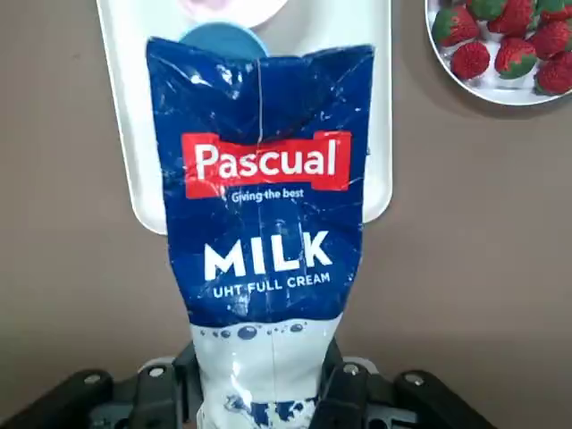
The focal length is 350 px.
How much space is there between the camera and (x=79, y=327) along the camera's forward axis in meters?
0.406

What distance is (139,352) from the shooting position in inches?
16.17

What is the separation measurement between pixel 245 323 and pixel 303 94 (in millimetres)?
68

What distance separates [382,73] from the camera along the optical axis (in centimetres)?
32.2

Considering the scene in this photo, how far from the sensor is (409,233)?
1.194 feet

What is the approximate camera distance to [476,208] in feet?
1.164

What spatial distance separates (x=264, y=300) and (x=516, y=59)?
321 mm

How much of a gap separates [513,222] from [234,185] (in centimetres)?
36.1

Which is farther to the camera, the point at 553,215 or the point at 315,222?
the point at 553,215

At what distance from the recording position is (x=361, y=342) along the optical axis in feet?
1.300

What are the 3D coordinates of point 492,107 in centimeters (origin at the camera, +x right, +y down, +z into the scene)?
(19.9, -10.5, 33.2)

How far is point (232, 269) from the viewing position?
0.101m

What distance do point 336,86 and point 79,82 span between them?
0.347 meters

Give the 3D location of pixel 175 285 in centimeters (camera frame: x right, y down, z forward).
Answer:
(-12.5, 7.8, 38.9)

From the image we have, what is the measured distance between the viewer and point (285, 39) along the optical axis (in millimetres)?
321

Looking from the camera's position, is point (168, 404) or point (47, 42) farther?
point (47, 42)

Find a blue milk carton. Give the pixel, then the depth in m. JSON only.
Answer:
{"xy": [269, 188], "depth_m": 0.098}

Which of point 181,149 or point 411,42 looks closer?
point 181,149
